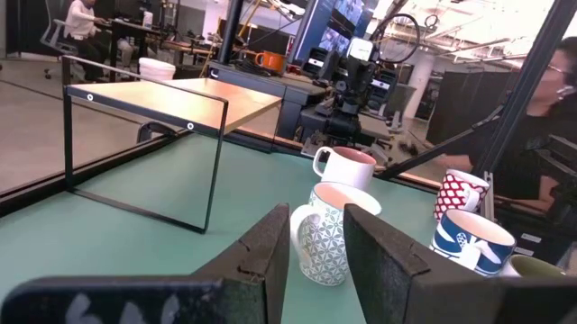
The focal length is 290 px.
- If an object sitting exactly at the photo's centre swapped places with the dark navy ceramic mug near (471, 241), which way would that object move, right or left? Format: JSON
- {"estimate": "right"}
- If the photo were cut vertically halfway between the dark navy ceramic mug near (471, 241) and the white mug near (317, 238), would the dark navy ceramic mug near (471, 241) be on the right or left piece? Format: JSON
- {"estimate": "right"}
